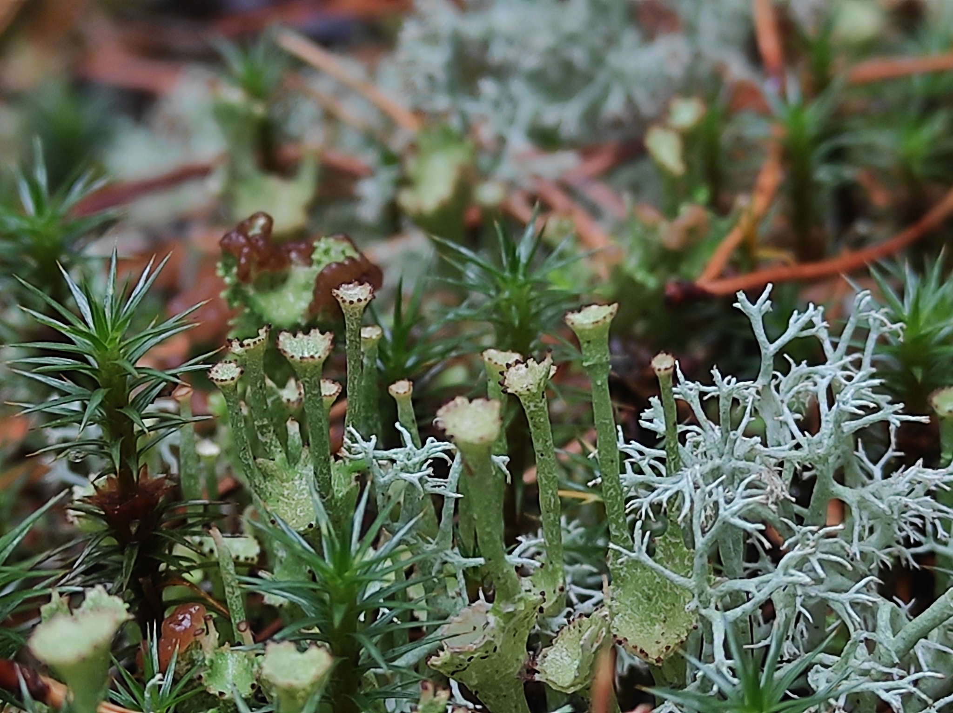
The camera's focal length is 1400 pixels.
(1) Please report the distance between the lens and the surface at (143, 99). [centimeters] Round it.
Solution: 19
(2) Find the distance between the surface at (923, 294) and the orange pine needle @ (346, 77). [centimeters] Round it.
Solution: 7
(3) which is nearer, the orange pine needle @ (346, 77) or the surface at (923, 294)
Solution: surface at (923, 294)
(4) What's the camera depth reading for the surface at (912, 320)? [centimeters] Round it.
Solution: 10
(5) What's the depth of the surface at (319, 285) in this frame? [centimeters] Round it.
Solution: 10
